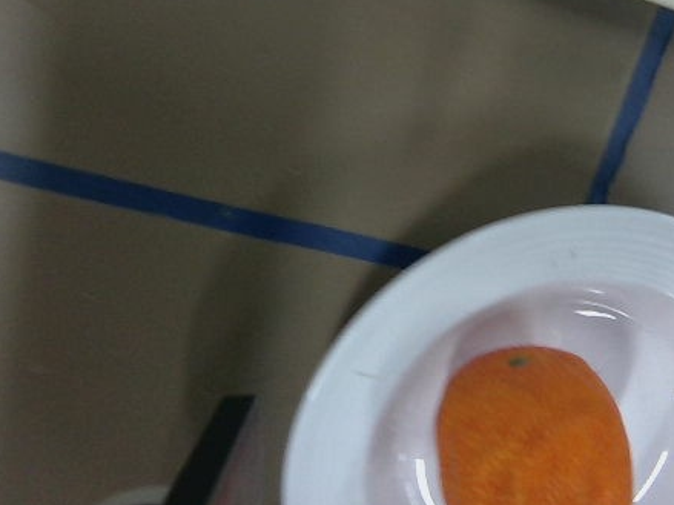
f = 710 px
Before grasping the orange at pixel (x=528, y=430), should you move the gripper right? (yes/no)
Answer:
yes
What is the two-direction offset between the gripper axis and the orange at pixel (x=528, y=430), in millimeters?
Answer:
right by 26 millimeters and down by 46 millimeters
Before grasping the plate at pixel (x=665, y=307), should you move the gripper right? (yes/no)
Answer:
yes
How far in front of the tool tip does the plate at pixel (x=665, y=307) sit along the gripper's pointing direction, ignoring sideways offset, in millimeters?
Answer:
119 millimeters
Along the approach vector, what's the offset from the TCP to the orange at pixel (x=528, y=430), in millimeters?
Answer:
81 millimeters
